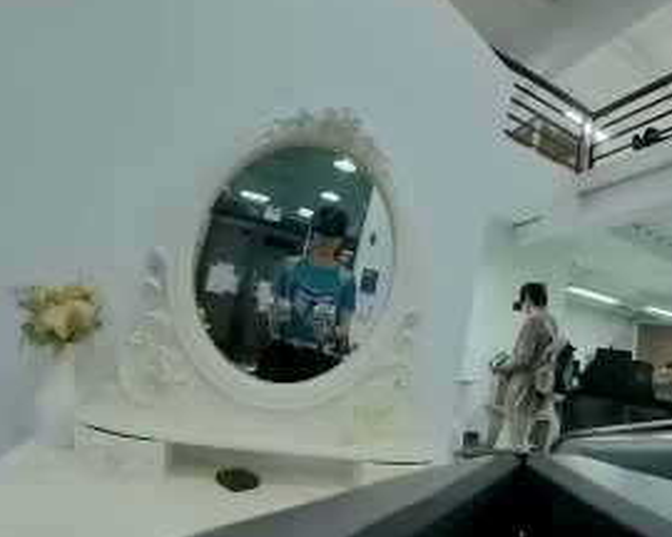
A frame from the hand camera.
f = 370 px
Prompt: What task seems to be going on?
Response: Handling items on a vanity table

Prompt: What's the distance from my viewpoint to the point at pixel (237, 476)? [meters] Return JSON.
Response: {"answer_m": 0.774}

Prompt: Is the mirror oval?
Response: Yes, the mirror is oval.

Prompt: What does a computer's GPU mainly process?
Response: Graphics and parallel computations

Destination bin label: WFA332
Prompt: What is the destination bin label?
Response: The destination bin label is WFA332.

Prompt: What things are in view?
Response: A white vanity with an oval mirror, a vase of flowers, a small dark object, a railed upper level, and a person standing in the background.

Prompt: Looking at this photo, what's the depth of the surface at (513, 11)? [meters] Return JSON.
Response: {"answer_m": 3.961}

